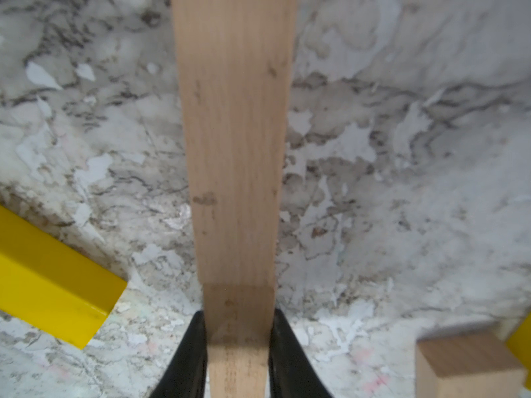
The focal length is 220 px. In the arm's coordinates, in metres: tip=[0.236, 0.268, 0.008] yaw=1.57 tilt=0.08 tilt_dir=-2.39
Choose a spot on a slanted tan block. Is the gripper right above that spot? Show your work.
Slanted tan block: at (464, 366)
Spot straight below the gripper: (234, 324)
Gap right in the image ≈ 0.090 m
Gap up in the image ≈ -0.007 m
Image right, in the arm's axes = (cos(yaw), sin(yaw)) = (cos(1.57), sin(1.57)) = (0.001, 1.000)
Image up, in the arm's axes = (-sin(yaw), cos(yaw)) = (-1.000, 0.001)
Move = gap right * image right + gap up * image up = 0.090 * (0.001, 1.000) + (-0.007) * (-1.000, 0.001) = (0.007, 0.090) m
New position = tip + move = (0.236, 0.268) + (0.007, 0.090) = (0.243, 0.358) m
Distance to move = sqrt(0.007^2 + 0.090^2) = 0.090 m
Lined up (within 0.02 m)? 0.090 >= 0.02, so no
